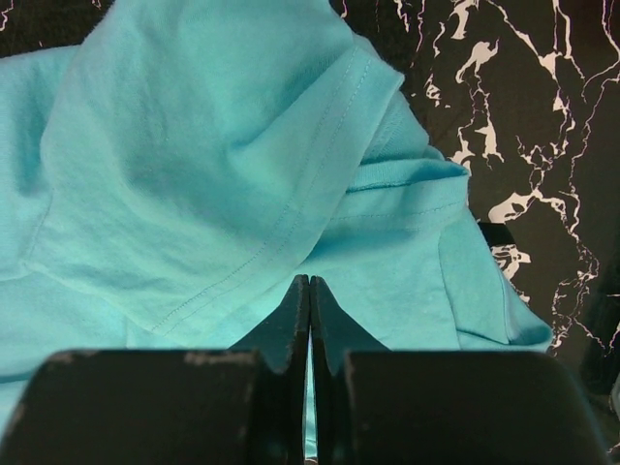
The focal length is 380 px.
From the fingertips, the distance to the long-folded turquoise t-shirt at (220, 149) comes to 6.7 cm.
